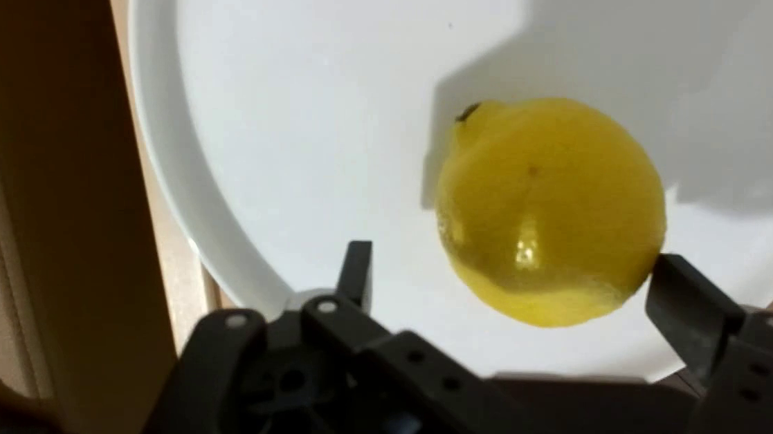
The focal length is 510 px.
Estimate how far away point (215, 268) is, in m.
0.176
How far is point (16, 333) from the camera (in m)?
0.233
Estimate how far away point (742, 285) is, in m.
0.203
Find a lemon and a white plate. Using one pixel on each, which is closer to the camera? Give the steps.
Lemon: pixel (551, 214), depth ≈ 13.5 cm
White plate: pixel (312, 113), depth ≈ 17.4 cm
Compare the depths: 13.5 < 17.4
Answer: lemon
